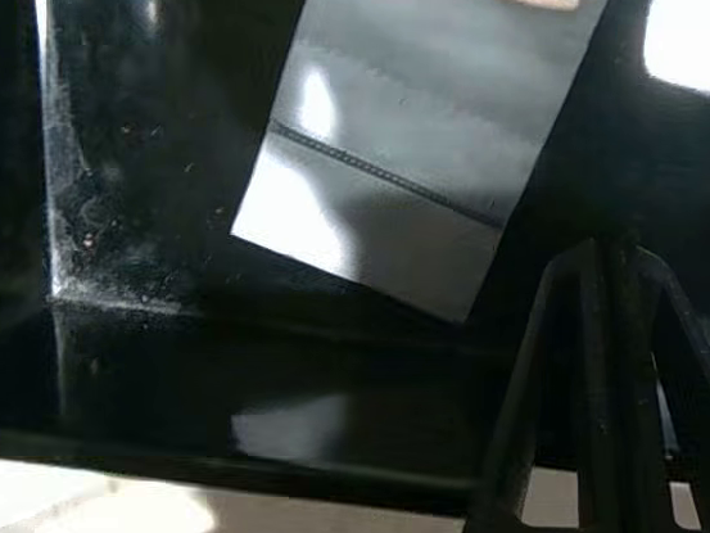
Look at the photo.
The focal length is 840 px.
| the surface at x=686, y=130 depth value | 12.6 cm. |
| camera-to-surface at x=254, y=365 distance | 13.5 cm. |
| the surface at x=148, y=134 observed depth | 14.7 cm. |
| depth of the surface at x=492, y=274 | 14.0 cm. |
| the surface at x=204, y=138 distance from lens | 14.3 cm. |
